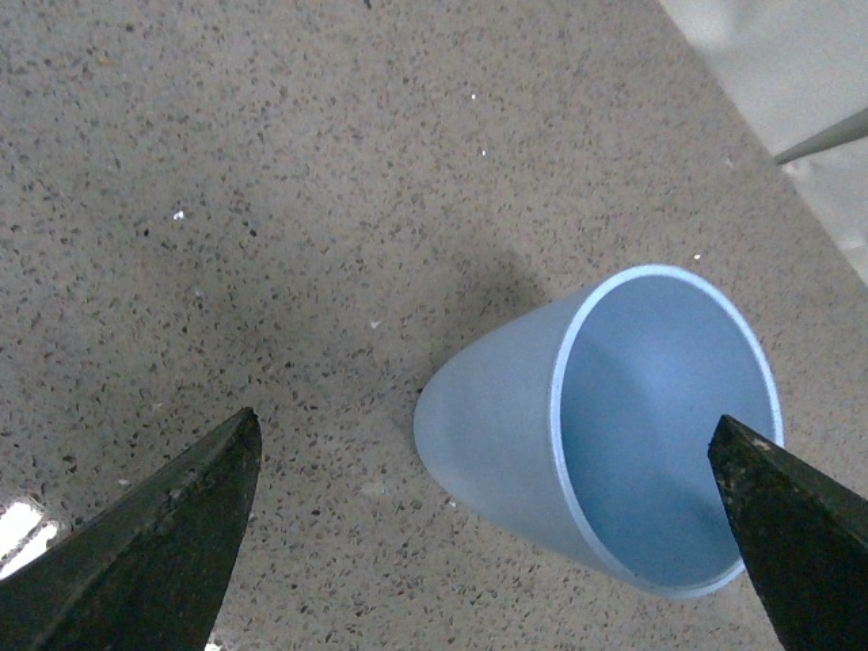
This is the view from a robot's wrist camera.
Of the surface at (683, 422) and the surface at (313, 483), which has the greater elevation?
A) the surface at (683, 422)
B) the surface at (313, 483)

A

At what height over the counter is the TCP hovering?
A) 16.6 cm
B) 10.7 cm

B

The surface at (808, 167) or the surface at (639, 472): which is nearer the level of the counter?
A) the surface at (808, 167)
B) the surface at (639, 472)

A

